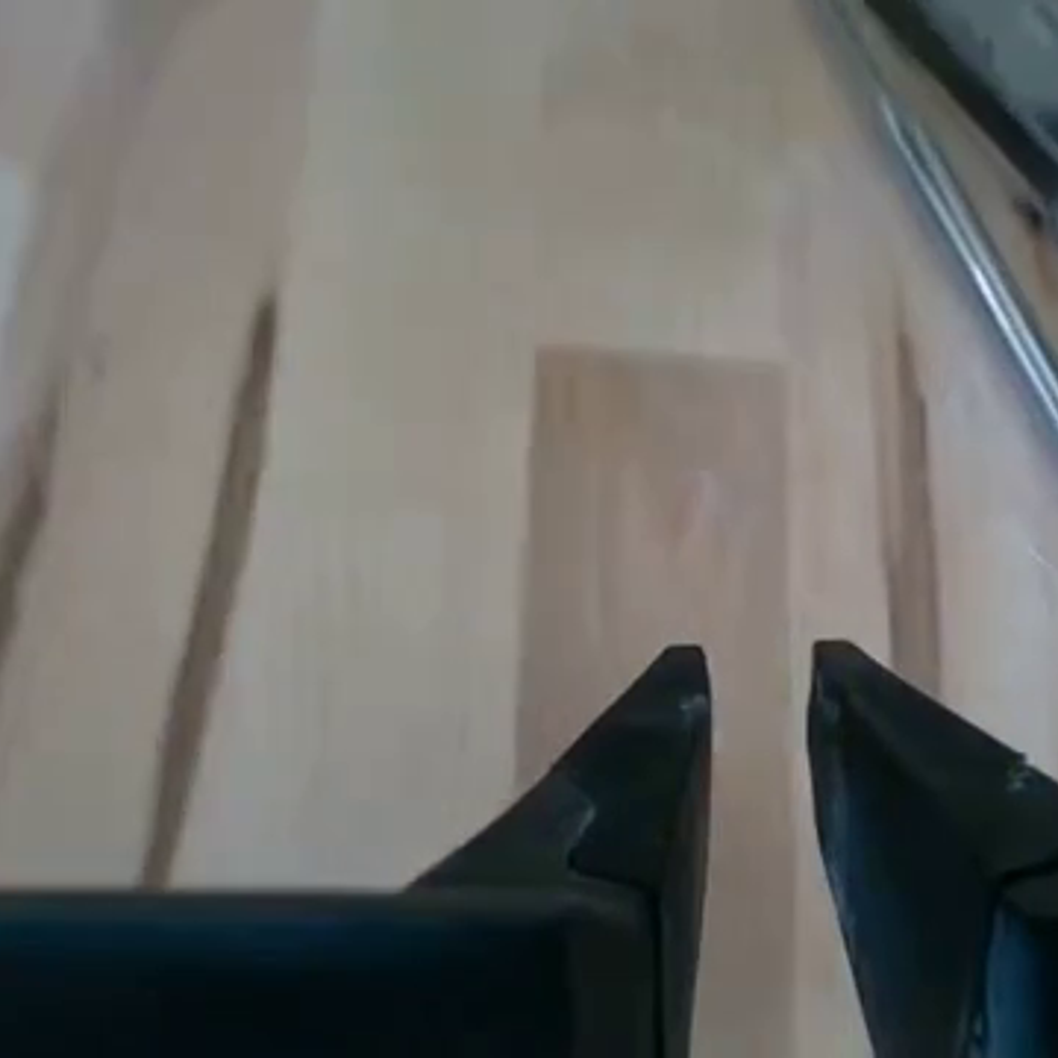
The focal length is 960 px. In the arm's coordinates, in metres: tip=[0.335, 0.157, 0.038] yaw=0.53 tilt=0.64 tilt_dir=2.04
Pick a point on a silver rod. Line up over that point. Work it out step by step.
Silver rod: pixel (1044, 386)
Going straight down, the gripper lands at: (729, 720)
Error right in the image: about 0.056 m
Error up in the image: about 0.058 m
Image right, in the arm's axes = (cos(yaw), sin(yaw)) = (cos(0.53), sin(0.53)) = (0.863, 0.506)
Image up, in the arm's axes = (-sin(yaw), cos(yaw)) = (-0.506, 0.863)
Move = error right * image right + error up * image up = 0.056 * (0.863, 0.506) + 0.058 * (-0.506, 0.863) = (0.019, 0.078) m
Target = tip + move = (0.335, 0.157) + (0.019, 0.078) = (0.354, 0.235) m
Length of the move = sqrt(0.019^2 + 0.078^2) = 0.080 m
Already lined up (within 0.02 m)? 0.080 >= 0.02, so no
